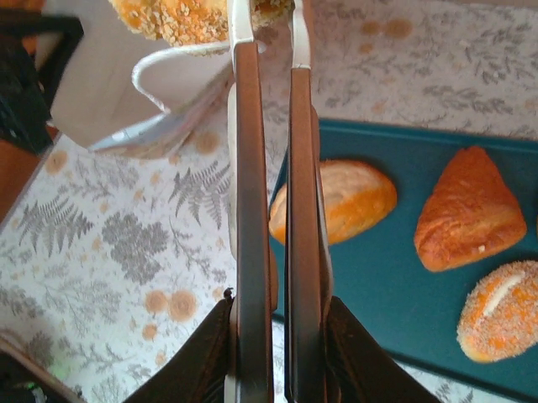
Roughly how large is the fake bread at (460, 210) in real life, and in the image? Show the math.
True span: about 10.1 cm
Edges: (445, 169), (479, 259)
Apparent span = sqrt((479 - 445)^2 + (259 - 169)^2) = 96 px
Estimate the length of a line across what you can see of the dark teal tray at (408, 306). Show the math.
True span: about 27.5 cm
Edges: (429, 130), (429, 370)
Apparent span = 370 - 130 = 240 px
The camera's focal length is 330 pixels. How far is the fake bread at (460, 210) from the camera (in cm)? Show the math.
Depth = focal length * true span / apparent span = 330 * 10.1 / 96 = 34.7 cm
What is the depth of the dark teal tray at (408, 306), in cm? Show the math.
Depth = focal length * true span / apparent span = 330 * 27.5 / 240 = 37.8 cm
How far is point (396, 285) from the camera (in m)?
0.360
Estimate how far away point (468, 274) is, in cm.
34.4
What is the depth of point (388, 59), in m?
0.464
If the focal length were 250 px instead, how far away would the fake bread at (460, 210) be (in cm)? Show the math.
Depth = focal length * true span / apparent span = 250 * 10.1 / 96 = 26.3 cm
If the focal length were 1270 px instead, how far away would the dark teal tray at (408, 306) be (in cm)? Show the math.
Depth = focal length * true span / apparent span = 1270 * 27.5 / 240 = 145.5 cm
